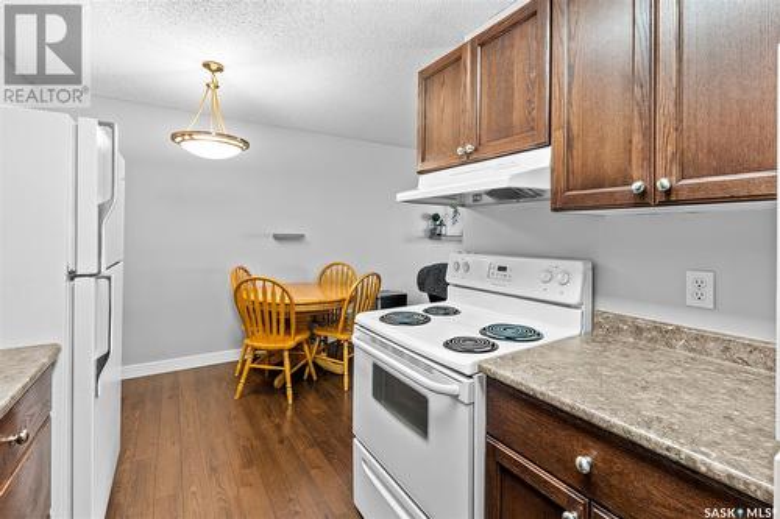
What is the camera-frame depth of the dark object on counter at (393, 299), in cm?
416.2
